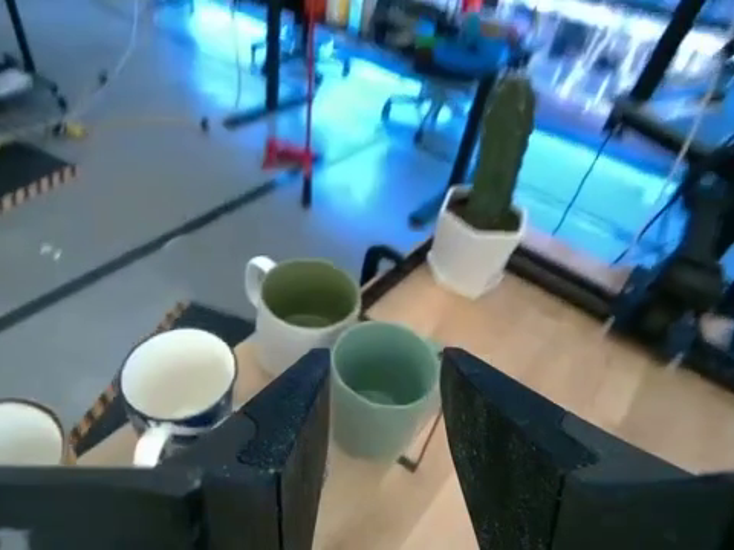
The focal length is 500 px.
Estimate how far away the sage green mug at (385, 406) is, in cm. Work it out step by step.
True span: about 12.4 cm
Edges: (385, 323), (385, 460)
Span in pixels = 460 - 323 = 137 px
Depth = focal length * true span / span in pixels = 500 * 12.4 / 137 = 45.3 cm
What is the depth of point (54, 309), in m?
1.897
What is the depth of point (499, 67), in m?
2.115
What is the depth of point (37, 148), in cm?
272.6
